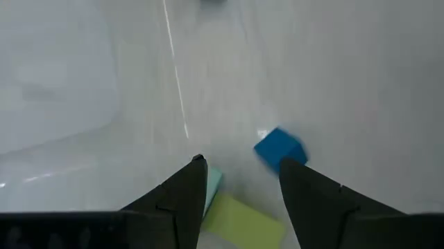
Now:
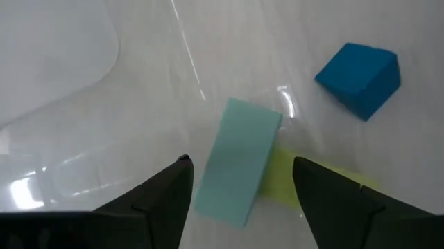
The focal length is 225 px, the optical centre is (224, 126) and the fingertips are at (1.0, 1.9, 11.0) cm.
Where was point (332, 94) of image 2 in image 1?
[263, 160]
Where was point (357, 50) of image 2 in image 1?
[280, 135]
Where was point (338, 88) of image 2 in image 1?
[265, 157]
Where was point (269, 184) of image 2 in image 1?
[212, 219]
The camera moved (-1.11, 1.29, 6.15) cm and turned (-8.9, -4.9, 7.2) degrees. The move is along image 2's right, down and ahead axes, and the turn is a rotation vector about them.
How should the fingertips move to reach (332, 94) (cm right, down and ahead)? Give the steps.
Match in image 1: (263, 160)
Lens distortion: small
Corrected for the turn = (263, 160) rotated by (8.9, 4.9, -7.2) degrees = (284, 119)
Shift in x = 284 - 332 = -48 px
Pixels from centre = 284 - 224 = 60 px
Depth = (focal length · move right - pixels from centre · move ahead) / shift = (225 · (-1.11) - 60 · 6.15) / (-48) = (-249.75 - 369) / (-48) = -618.75 / (-48) = 12.9 cm
Right of the camera = (x - centre x) · depth / focal length = (332 - 224) · 12.9 / 225 = 6.2 cm
Down from the camera = (y - centre y) · depth / focal length = (94 - 126) · 12.9 / 225 = -1.8 cm
Offset = (right, down, depth) - fingertips = (6.2, -1.8, 12.9) - (1.0, 1.9, 11.0) = (5.2, -3.7, 1.9) cm
Is that point where the fingertips would close? no
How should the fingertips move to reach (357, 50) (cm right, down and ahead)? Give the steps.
Match in image 1: (280, 135)
Lens distortion: small
Corrected for the turn = (280, 135) rotated by (8.9, 4.9, -7.2) degrees = (300, 91)
Shift in x = 300 - 357 = -57 px
Pixels from centre = 300 - 224 = 76 px
Depth = (focal length · move right - pixels from centre · move ahead) / shift = (225 · (-1.11) - 76 · 6.15) / (-57) = (-249.75 - 467.4) / (-57) = -717.15 / (-57) = 12.6 cm
Right of the camera ≈ 7.6 cm
Down from the camera ≈ -4.3 cm
Offset = (right, down, depth) - fingertips = (7.6, -4.3, 12.6) - (1.0, 1.9, 11.0) = (6.6, -6.2, 1.6) cm
Is that point where the fingertips would close? no
